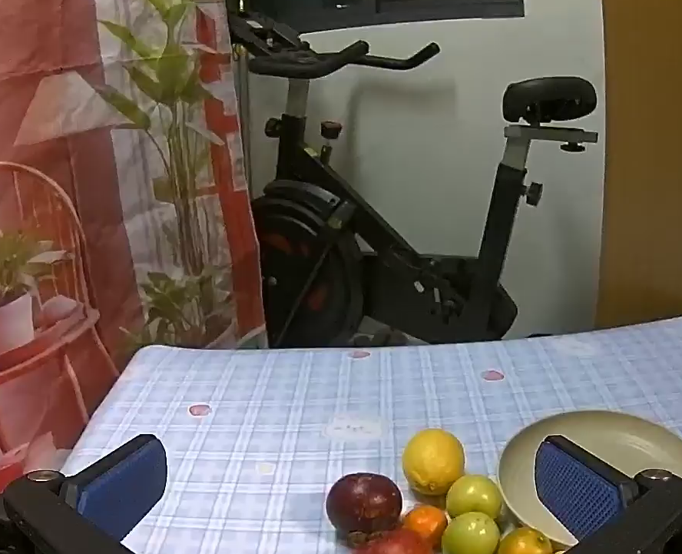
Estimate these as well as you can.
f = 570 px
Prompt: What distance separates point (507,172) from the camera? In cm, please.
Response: Looks like 119.6 centimetres.

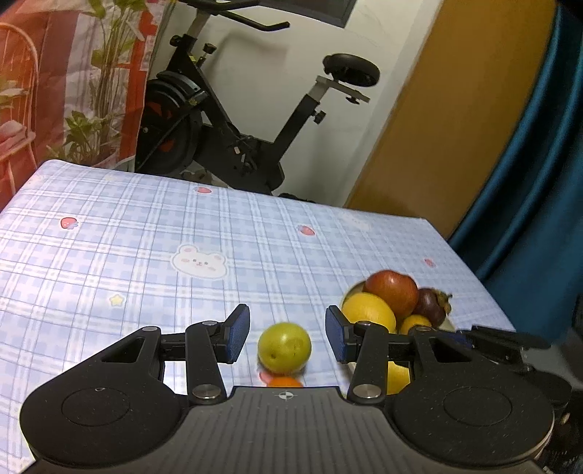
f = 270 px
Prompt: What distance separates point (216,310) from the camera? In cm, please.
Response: Looks like 25.9 centimetres.

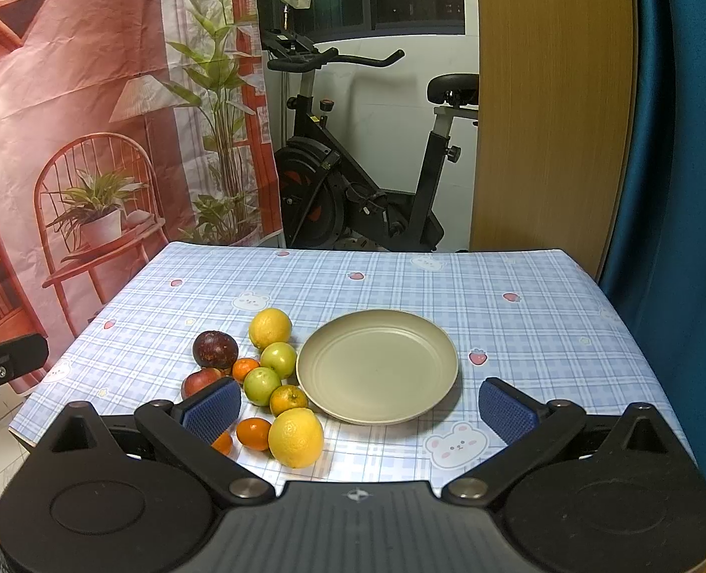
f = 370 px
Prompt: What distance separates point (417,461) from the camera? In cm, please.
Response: Looks like 35.1 centimetres.

